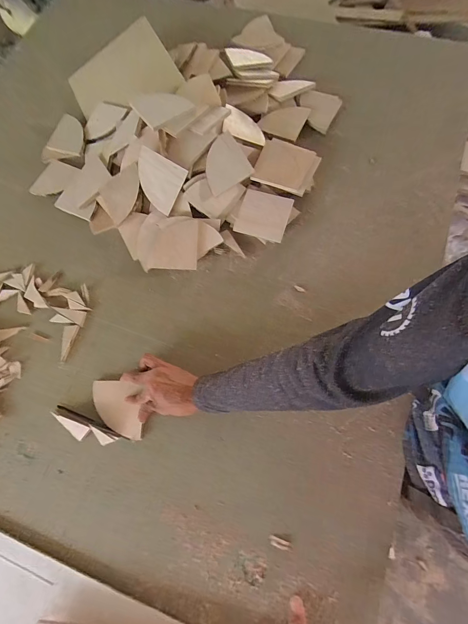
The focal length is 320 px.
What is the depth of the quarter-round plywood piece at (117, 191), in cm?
64.0
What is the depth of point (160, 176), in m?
0.631
